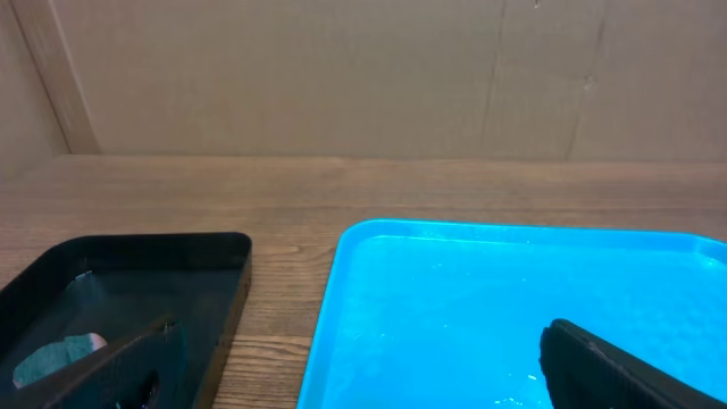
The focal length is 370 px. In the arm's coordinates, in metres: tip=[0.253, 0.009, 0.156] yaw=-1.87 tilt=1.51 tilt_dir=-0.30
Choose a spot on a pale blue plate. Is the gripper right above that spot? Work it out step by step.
Pale blue plate: pixel (448, 291)
Going straight down, the gripper lands: below the picture
Error right in the picture ≈ 0.076 m
Error up in the picture ≈ 0.190 m
Picture right, in the arm's axes = (cos(yaw), sin(yaw)) = (cos(-1.87), sin(-1.87)) = (-0.295, -0.956)
Picture up, in the arm's axes = (-sin(yaw), cos(yaw)) = (0.956, -0.295)
Move = error right × picture right + error up × picture up = 0.076 × (-0.295, -0.956) + 0.190 × (0.956, -0.295) = (0.159, -0.129) m
New position = tip + move = (0.253, 0.009) + (0.159, -0.129) = (0.412, -0.120) m
Distance to move = √(0.159² + (-0.129)²) = 0.205 m
Lined up (within 0.02 m)? 0.205 ≥ 0.02, so no
